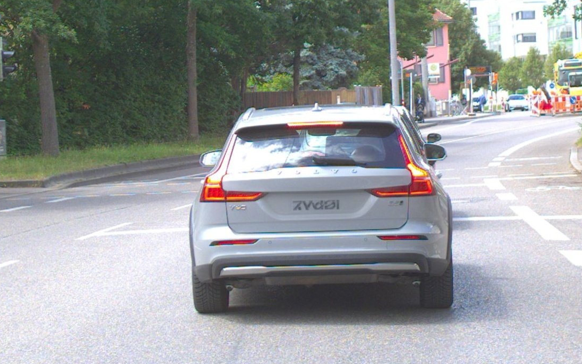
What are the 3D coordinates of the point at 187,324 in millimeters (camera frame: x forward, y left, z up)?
(12871, 727, -998)

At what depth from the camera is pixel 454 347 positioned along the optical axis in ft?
37.7

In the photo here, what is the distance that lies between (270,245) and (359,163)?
1945 millimetres

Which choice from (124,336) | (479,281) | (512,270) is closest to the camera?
(124,336)

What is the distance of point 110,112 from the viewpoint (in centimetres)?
5888

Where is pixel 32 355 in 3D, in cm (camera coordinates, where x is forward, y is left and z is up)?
(1153, 163, -108)

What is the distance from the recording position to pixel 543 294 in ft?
46.9

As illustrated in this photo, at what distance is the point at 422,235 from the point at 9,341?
2.86 metres

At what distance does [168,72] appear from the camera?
207 ft

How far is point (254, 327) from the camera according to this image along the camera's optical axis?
12514 millimetres

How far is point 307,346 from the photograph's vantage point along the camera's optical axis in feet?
37.7

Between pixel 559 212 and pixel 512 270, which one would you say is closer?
pixel 512 270

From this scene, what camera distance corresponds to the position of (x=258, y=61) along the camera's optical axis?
68818mm

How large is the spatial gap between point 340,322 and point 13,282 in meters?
5.10

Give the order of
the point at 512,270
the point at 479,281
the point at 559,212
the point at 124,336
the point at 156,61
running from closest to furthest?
the point at 124,336 < the point at 479,281 < the point at 512,270 < the point at 559,212 < the point at 156,61

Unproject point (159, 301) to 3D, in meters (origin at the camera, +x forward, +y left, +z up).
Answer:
(14.54, 1.04, -0.94)

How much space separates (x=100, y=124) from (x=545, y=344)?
4768 cm

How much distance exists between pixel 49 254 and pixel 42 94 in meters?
34.4

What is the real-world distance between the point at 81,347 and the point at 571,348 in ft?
10.2

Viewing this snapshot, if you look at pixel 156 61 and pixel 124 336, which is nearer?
pixel 124 336

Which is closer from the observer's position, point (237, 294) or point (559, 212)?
point (237, 294)

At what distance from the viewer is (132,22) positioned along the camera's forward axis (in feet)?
185

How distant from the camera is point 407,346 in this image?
1143 cm
